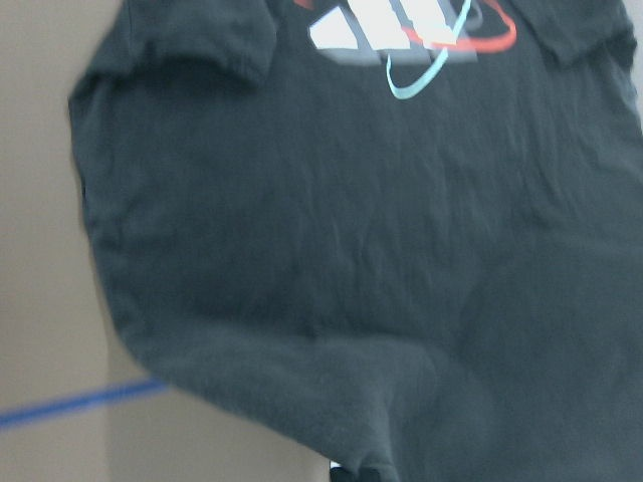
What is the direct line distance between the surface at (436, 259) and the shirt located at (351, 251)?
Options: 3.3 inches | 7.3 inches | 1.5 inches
3.3 inches
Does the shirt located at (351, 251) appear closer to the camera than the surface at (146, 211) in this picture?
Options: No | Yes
No
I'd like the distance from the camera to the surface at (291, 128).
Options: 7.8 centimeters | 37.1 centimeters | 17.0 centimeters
37.1 centimeters
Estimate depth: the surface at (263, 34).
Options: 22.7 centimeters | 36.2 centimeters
36.2 centimeters
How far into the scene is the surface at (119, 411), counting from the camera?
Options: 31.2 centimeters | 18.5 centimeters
31.2 centimeters
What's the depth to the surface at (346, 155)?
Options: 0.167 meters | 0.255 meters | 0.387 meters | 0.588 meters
0.387 meters
